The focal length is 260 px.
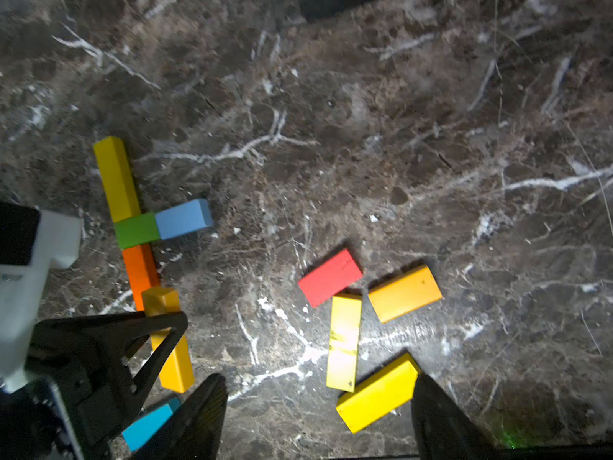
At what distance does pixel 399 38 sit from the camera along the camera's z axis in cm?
23.4

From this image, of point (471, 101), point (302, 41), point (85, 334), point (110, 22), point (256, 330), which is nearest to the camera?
point (85, 334)

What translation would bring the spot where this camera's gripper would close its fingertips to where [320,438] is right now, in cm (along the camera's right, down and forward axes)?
(1.2, 16.4, 18.8)

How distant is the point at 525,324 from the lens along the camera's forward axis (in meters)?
0.222

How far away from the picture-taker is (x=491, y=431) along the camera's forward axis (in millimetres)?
234

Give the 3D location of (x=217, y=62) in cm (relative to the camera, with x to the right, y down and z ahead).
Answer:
(-9.4, -16.7, 28.3)

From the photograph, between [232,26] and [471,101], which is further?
[232,26]

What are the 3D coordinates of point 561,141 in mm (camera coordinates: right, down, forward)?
(212, -69, 206)

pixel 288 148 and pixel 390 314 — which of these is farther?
pixel 288 148

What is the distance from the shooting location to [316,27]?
25.3 cm

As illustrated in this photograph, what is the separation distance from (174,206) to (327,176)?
17.1cm

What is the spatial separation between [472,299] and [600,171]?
13.8 centimetres

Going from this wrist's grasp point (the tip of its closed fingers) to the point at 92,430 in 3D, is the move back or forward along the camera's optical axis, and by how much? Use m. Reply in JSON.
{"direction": "forward", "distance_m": 0.050}

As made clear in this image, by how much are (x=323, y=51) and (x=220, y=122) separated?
126mm

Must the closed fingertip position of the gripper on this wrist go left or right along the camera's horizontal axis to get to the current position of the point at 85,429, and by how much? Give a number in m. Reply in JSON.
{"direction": "left", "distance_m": 0.123}

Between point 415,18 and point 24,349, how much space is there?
0.352 meters

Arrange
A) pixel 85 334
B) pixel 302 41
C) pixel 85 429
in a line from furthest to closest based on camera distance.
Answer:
pixel 302 41 > pixel 85 334 > pixel 85 429

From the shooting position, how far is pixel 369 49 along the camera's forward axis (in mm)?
241

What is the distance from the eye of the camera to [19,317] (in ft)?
0.457

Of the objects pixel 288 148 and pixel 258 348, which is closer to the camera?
pixel 288 148

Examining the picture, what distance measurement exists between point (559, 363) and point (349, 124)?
0.277 m

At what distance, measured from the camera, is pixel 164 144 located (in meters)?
0.307

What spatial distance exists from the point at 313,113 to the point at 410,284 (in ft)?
0.590

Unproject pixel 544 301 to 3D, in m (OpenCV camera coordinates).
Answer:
(0.210, 0.059, 0.216)

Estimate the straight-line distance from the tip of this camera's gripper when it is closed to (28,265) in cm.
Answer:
16.4

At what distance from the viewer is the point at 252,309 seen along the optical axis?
0.960 feet

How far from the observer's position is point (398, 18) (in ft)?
0.765
